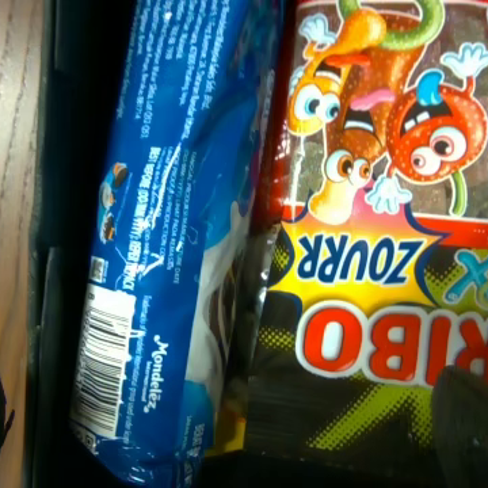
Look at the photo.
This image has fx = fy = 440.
**Question:** Does the Haribo packet located at (x=454, y=182) come before or after the image centre in a left-to-right scan?
(a) after
(b) before
**Answer:** a

**Question:** Would shoving the Haribo packet located at (x=454, y=182) rightward bring it closer to the middle of the picture?
(a) yes
(b) no
**Answer:** b

